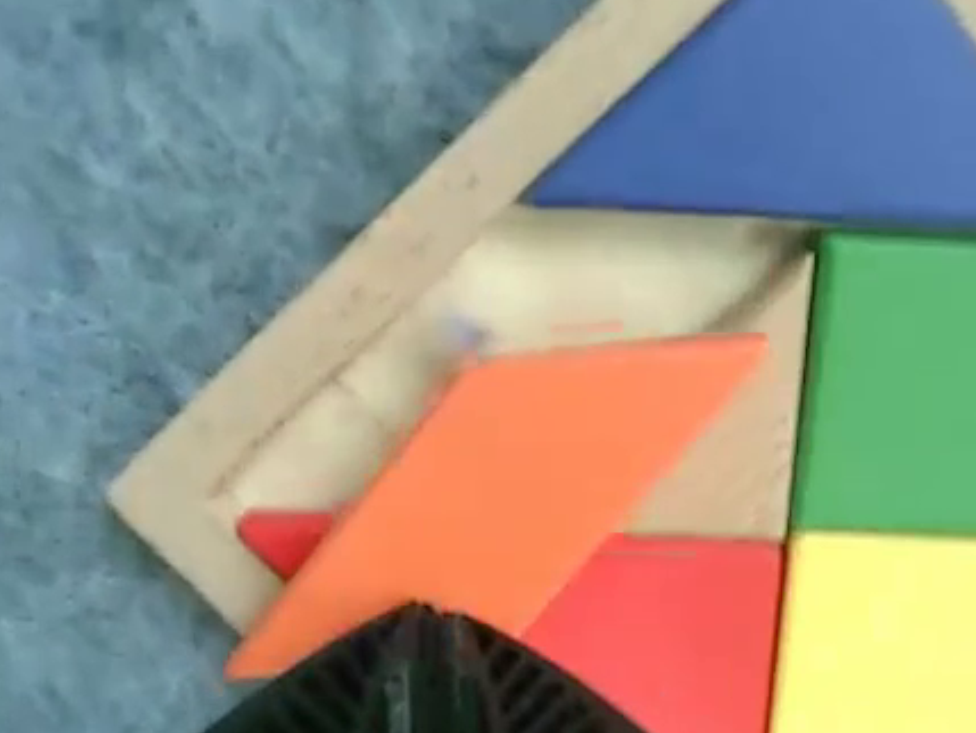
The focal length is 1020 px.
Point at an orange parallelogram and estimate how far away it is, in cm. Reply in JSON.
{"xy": [515, 476], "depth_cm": 12.3}
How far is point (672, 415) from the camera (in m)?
0.121
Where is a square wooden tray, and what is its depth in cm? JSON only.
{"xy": [431, 194], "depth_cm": 11.7}
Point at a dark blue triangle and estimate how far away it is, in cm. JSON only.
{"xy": [820, 101], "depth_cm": 11.3}
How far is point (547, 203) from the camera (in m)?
0.116
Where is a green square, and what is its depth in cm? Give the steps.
Position in the image: (958, 383)
Opposite edges: (954, 533), (967, 240)
Size in the image = sqrt((967 - 954)^2 + (533 - 240)^2) = 293 px
Real size: about 3.5 cm
Depth = focal length * real size / size in the image = 1020 * 3.5 / 293 = 12.2 cm
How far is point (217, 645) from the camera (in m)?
0.140
